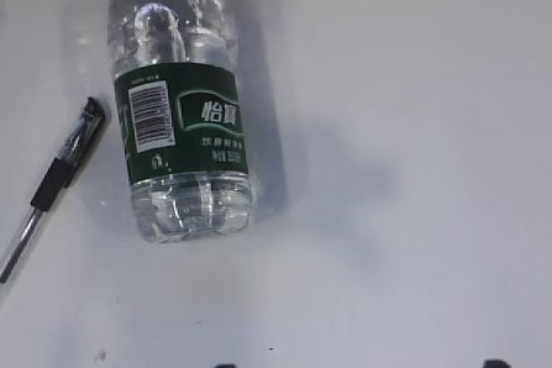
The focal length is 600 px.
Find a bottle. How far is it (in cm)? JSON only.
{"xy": [171, 32], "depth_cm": 29.7}
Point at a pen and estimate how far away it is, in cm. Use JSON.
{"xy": [69, 158], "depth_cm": 34.0}
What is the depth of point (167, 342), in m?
0.349
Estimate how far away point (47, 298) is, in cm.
34.7
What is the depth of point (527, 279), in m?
0.358
